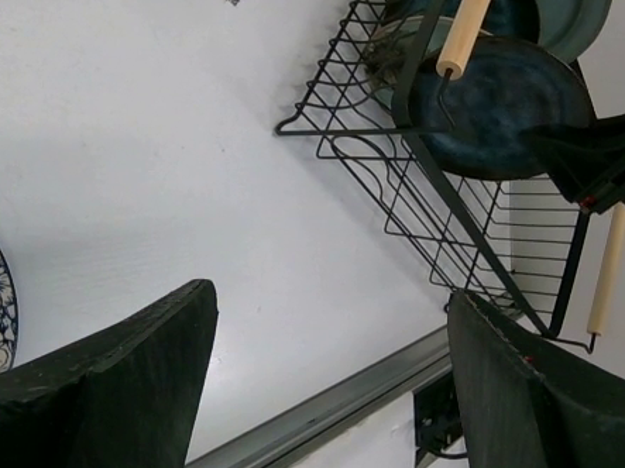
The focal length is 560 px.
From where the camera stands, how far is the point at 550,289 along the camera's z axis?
0.730 meters

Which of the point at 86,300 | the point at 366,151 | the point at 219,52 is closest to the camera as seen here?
the point at 86,300

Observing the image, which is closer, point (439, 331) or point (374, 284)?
point (374, 284)

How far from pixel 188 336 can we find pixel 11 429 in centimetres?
6.3

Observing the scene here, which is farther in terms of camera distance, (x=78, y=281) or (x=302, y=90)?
(x=302, y=90)

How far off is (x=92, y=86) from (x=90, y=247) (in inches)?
4.36

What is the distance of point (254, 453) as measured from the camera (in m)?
0.520

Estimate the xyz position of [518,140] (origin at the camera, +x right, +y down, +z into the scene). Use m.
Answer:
(0.198, -0.090, 0.519)

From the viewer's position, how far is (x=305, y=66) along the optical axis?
535 mm

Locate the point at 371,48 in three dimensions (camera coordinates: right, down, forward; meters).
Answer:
(0.060, -0.185, 0.550)

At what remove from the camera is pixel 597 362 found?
35.74 inches

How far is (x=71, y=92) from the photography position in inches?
14.95

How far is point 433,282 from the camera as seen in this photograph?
0.725 m

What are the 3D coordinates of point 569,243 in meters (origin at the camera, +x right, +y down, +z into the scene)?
(0.370, 0.013, 0.771)

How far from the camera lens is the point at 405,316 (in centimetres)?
68.5

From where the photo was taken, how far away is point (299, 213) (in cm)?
54.1

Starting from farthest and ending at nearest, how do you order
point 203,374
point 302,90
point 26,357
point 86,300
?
point 302,90 → point 86,300 → point 26,357 → point 203,374

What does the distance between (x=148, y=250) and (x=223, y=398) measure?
15.1cm

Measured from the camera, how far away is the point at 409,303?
2.260ft

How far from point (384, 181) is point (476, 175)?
107 mm

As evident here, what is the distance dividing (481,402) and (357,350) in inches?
20.63
